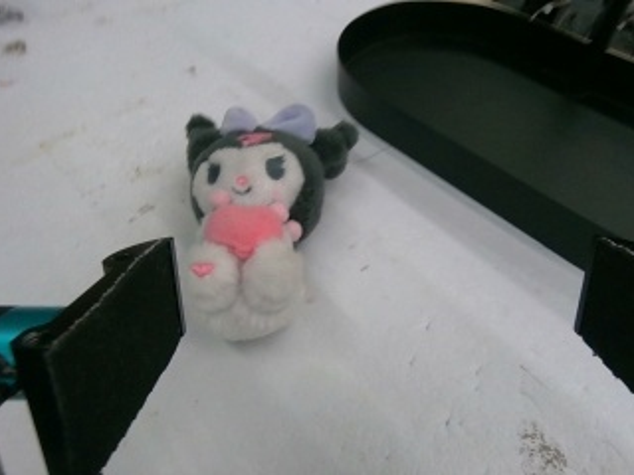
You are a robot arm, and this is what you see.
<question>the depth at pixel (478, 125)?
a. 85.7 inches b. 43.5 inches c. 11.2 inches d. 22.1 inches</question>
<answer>c. 11.2 inches</answer>
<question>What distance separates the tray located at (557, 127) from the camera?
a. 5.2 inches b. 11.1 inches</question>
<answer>b. 11.1 inches</answer>
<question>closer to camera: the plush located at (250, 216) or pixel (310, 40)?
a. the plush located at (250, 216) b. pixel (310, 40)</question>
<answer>a. the plush located at (250, 216)</answer>
